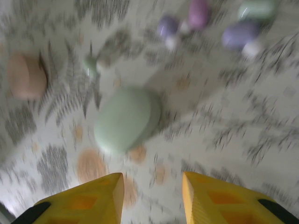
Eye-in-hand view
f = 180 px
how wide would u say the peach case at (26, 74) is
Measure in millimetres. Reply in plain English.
The peach case at (26, 74) is approximately 43 mm in width.
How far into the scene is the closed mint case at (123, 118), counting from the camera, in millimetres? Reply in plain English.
The camera is separated from the closed mint case at (123, 118) by 134 mm.
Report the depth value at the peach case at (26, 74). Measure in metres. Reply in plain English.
Relative to the camera, the peach case at (26, 74) sits at a depth of 0.200 m.
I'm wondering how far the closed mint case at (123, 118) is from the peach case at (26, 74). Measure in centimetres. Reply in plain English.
The closed mint case at (123, 118) lies at a distance from the peach case at (26, 74) of about 14.4 cm.
